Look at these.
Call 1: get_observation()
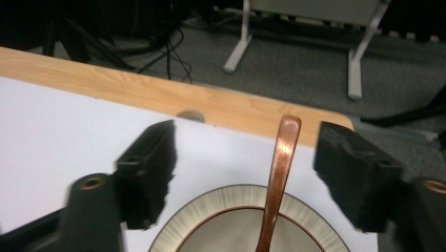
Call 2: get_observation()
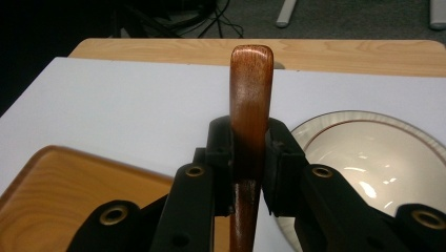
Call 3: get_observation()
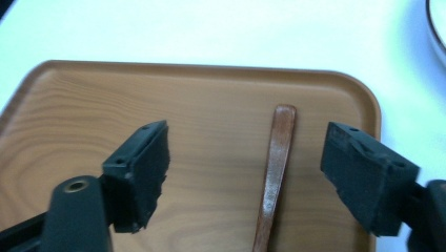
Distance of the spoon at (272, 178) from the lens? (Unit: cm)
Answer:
16
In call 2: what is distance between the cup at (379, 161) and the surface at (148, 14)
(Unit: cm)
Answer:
167
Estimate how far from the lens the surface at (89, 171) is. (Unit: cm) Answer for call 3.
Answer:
21
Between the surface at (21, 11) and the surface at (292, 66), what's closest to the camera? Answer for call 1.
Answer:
surface at (21, 11)
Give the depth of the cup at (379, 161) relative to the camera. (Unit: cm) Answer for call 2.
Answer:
22
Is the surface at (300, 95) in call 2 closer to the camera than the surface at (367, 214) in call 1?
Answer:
no
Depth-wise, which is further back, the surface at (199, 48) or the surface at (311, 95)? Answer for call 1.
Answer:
surface at (199, 48)
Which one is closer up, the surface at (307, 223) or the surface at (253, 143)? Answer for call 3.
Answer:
surface at (307, 223)
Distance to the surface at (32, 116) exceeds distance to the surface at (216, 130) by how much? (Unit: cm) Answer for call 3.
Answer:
8
